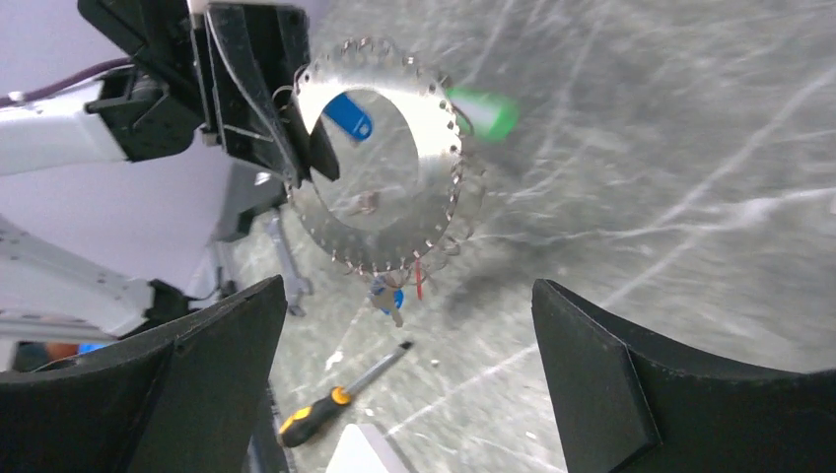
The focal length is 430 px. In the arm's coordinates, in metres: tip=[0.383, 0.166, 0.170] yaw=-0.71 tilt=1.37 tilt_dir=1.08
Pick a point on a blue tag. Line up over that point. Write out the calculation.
Blue tag: pixel (350, 114)
Spot straight below the gripper: (614, 341)
Error right in the image ≈ -0.096 m
Error up in the image ≈ 0.146 m
Image right, in the arm's axes = (cos(yaw), sin(yaw)) = (cos(-0.71), sin(-0.71)) = (0.758, -0.652)
Image up, in the arm's axes = (-sin(yaw), cos(yaw)) = (0.652, 0.758)
Move = error right × image right + error up × image up = -0.096 × (0.758, -0.652) + 0.146 × (0.652, 0.758) = (0.022, 0.173) m
New position = tip + move = (0.383, 0.166) + (0.022, 0.173) = (0.405, 0.339) m
Length of the move = √(0.022² + 0.173²) = 0.174 m
Lined up already (within 0.02 m)? 0.174 ≥ 0.02, so no
